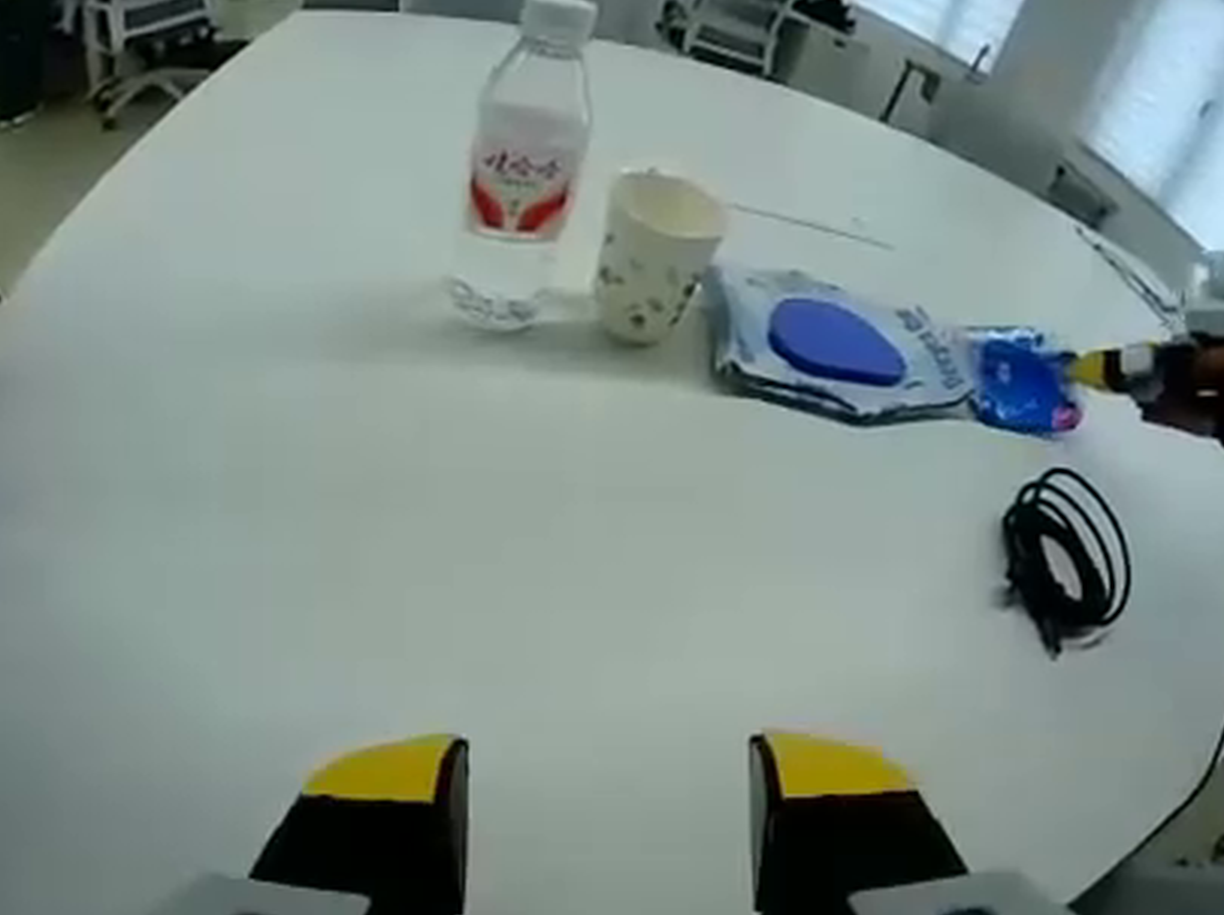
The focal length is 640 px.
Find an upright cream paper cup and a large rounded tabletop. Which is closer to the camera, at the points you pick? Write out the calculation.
Upright cream paper cup: pixel (654, 255), depth ≈ 30.5 cm
Large rounded tabletop: pixel (231, 529), depth ≈ 22.2 cm
Comparison: 22.2 < 30.5
Closer to the camera: large rounded tabletop
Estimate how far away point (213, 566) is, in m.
0.210
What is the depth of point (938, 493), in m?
0.349
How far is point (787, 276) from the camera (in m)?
0.434
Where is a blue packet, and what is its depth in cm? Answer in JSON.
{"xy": [1023, 378], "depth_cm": 42.9}
